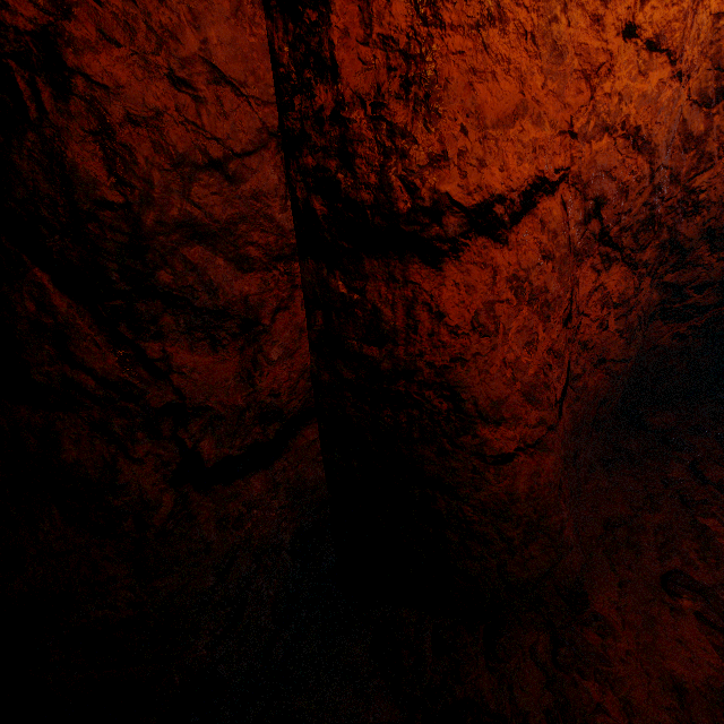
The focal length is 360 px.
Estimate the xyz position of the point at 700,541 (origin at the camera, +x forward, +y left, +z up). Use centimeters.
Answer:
(204, -191, -101)

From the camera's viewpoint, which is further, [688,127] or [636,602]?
[688,127]

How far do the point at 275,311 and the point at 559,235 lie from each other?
58.0 inches

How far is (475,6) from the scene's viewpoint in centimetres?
128

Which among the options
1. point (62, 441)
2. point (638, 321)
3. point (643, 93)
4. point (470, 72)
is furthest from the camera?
point (638, 321)

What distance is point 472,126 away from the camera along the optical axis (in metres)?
1.37

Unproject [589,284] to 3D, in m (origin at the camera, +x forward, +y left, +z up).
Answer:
(2.26, -1.42, 0.48)

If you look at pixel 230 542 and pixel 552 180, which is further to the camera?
pixel 552 180

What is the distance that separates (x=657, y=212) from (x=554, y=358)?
133 cm

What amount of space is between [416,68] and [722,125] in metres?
2.32

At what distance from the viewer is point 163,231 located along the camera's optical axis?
1074mm

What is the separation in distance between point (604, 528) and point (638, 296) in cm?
162

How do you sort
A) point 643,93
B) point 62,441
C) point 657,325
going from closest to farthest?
point 62,441 < point 643,93 < point 657,325

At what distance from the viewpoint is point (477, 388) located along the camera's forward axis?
1601 millimetres

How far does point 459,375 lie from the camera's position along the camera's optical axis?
157 cm

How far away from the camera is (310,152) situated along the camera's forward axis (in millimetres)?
1294

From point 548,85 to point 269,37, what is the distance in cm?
117

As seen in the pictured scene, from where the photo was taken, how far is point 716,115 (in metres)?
2.21

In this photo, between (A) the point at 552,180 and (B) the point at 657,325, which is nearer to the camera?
(A) the point at 552,180

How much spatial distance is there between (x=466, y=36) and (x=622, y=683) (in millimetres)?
2535

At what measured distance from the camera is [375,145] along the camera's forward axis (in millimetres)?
1285

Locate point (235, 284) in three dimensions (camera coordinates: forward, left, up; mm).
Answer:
(1279, 446, 274)

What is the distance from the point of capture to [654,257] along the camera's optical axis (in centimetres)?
256
